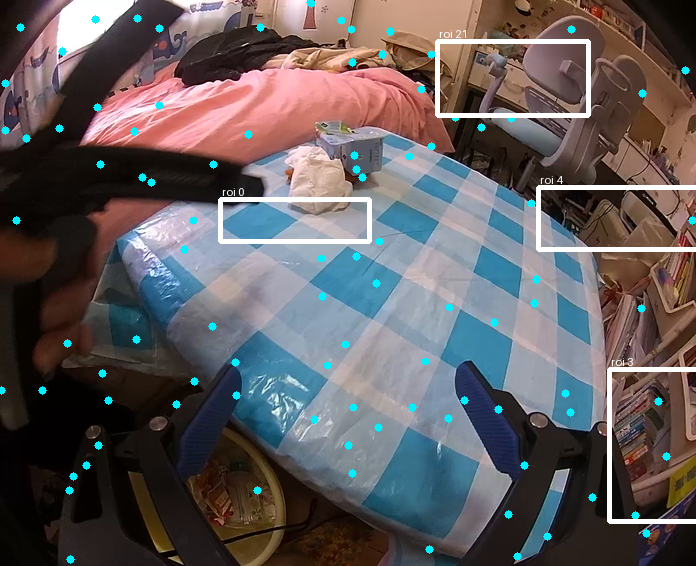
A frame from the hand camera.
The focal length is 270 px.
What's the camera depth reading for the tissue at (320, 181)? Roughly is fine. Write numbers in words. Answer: Two hundred fifty-five millimetres.
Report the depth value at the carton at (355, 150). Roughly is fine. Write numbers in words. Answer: Two hundred sixty-three millimetres.
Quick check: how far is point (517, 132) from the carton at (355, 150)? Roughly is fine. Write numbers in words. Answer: Five hundred ninety-one millimetres.
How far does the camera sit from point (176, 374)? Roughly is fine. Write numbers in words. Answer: Two hundred seventy-six millimetres.
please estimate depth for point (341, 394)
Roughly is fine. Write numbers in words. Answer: One hundred fifty millimetres.
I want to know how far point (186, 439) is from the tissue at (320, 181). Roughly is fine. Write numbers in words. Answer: Two hundred fifty-one millimetres.
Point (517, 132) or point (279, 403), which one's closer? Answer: Point (279, 403).
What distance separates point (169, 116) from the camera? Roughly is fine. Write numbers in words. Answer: Two hundred sixty-six millimetres.
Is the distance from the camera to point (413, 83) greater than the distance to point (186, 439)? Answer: Yes.
